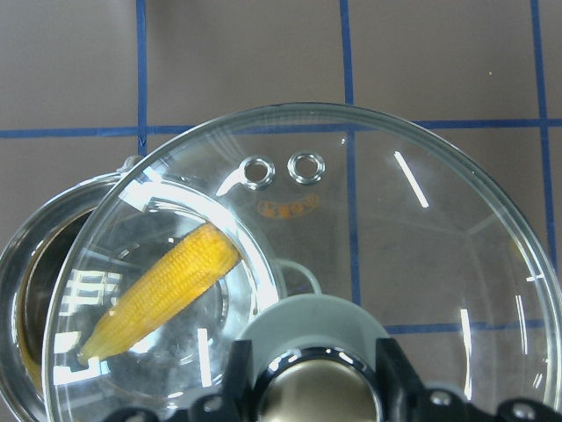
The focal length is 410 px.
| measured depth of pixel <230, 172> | 9 inches |
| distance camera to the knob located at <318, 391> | 5 inches |
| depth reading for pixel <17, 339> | 13 inches |
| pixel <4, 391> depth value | 13 inches |
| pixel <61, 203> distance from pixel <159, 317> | 6 inches |
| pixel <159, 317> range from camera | 10 inches |
